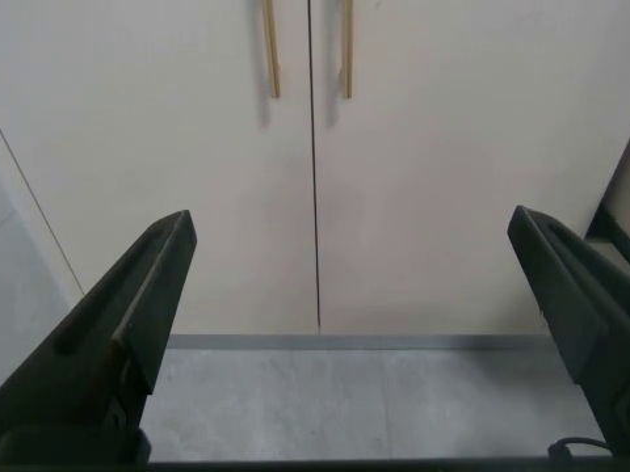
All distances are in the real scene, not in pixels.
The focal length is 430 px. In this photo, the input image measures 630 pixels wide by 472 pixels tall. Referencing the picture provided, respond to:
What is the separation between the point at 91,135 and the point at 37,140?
0.240 ft

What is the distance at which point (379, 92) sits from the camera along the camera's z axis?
0.501 meters

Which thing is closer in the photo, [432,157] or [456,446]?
[432,157]

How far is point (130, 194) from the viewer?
599mm

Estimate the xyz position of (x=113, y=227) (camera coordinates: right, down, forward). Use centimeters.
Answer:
(-29.8, -1.3, 63.5)

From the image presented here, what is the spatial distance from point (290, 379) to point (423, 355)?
26.7 cm

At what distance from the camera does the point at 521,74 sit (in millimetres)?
483

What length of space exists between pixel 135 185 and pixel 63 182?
100 millimetres

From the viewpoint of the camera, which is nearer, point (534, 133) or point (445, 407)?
point (534, 133)

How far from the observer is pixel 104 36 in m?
0.473

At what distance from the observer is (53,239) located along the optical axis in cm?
65.1

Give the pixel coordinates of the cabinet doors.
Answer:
(313, 156)

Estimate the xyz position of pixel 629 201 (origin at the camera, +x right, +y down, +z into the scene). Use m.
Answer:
(0.415, -0.046, 0.556)

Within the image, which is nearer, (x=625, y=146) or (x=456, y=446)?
(x=625, y=146)

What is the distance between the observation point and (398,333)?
2.520 feet

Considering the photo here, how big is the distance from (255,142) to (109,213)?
9.73 inches

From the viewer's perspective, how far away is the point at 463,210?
0.600m

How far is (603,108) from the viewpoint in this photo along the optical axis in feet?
1.656
